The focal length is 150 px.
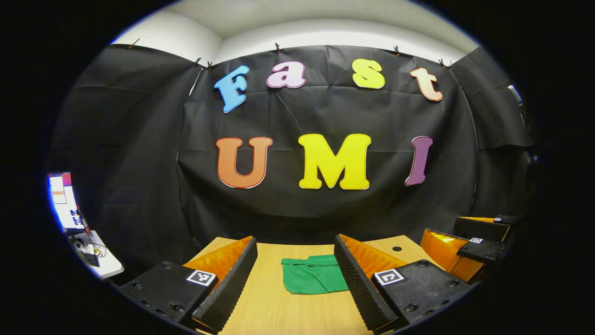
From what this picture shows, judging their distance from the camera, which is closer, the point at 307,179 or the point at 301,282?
the point at 301,282

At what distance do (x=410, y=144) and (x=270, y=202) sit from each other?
77.7 centimetres

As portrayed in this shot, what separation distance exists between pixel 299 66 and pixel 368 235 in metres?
1.10

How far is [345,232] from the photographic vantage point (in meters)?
0.69

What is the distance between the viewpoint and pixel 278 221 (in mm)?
695

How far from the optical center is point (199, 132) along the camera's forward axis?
673mm

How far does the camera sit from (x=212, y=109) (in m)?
0.67

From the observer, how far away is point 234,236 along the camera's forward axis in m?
0.72

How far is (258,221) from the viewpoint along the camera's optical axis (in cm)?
70.2

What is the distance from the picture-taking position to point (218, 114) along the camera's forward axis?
0.67 meters

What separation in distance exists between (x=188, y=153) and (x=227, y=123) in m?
0.30

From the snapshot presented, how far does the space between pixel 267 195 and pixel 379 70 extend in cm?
96.4

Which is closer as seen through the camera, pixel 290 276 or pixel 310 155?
pixel 290 276

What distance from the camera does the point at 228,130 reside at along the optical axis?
2.223 ft

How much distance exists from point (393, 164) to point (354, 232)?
44.3 cm

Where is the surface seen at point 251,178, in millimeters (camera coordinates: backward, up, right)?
(-682, -47, -215)

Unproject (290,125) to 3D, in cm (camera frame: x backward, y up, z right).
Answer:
(-65.0, 22.9, -3.1)

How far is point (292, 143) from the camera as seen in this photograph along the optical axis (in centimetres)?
65.8

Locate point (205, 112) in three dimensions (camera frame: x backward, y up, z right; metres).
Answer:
(-0.669, 0.369, -0.521)

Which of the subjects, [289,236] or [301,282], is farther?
[289,236]

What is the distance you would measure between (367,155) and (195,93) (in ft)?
3.49
